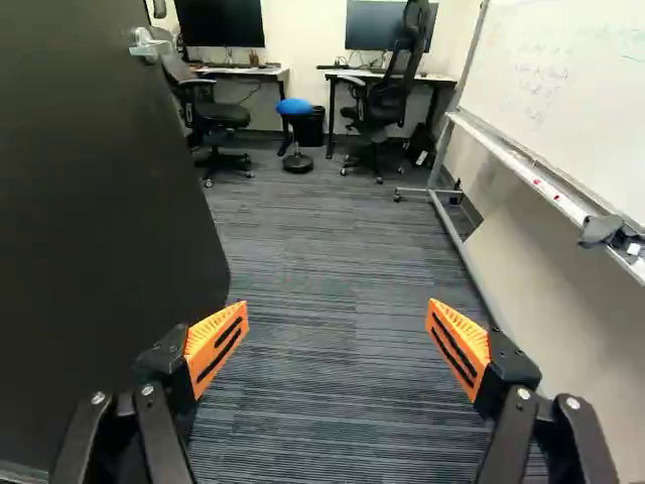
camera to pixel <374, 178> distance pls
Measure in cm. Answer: Around 232.9 cm.
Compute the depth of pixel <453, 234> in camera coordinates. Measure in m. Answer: Around 1.547 m.
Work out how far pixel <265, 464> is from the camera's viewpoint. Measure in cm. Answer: Around 76.1 cm.
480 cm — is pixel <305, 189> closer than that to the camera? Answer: Yep.
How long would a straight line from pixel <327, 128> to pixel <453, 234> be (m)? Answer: Around 2.234 m.
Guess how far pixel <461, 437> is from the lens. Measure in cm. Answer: Around 83.5 cm.
